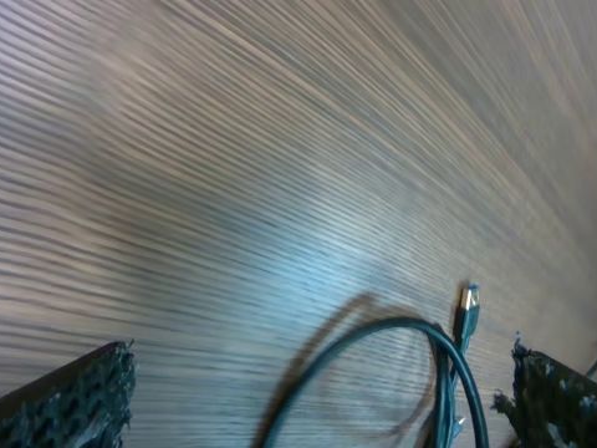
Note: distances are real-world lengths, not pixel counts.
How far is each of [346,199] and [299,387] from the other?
0.082 m

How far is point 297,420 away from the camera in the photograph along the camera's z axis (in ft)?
0.577

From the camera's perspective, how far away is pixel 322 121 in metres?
0.149

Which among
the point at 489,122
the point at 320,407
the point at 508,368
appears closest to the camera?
the point at 320,407

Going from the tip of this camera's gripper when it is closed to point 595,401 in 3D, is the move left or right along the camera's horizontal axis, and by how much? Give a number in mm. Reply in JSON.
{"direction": "right", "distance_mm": 45}

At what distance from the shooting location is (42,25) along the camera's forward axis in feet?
0.325

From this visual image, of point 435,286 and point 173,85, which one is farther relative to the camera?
point 435,286

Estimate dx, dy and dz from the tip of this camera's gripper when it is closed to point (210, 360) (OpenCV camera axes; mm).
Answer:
(-37, 14, 49)

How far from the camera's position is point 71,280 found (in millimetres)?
114

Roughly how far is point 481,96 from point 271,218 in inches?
5.29

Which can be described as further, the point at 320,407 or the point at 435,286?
the point at 435,286

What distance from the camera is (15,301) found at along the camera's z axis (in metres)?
0.108

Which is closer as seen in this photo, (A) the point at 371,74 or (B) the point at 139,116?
(B) the point at 139,116

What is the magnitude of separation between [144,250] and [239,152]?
0.042 metres

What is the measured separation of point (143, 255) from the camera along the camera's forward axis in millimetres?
124

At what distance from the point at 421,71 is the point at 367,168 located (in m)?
0.051

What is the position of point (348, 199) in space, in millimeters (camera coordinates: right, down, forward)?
(21, -10, 165)

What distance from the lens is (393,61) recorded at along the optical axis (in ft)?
0.534

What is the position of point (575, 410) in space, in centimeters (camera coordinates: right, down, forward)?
(5.1, 3.5, 7.0)

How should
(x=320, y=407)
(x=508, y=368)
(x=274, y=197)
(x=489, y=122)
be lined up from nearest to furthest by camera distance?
(x=274, y=197), (x=320, y=407), (x=489, y=122), (x=508, y=368)

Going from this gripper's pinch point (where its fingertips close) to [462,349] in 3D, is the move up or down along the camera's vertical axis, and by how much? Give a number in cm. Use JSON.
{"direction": "down", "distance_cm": 4.2}

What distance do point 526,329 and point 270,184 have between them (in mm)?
262

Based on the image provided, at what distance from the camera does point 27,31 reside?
0.098m

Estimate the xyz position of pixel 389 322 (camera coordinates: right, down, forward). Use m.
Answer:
(0.045, 0.048, 0.195)

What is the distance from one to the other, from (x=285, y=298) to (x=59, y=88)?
0.098m

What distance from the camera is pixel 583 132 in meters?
0.282

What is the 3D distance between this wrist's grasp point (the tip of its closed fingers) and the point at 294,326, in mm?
69
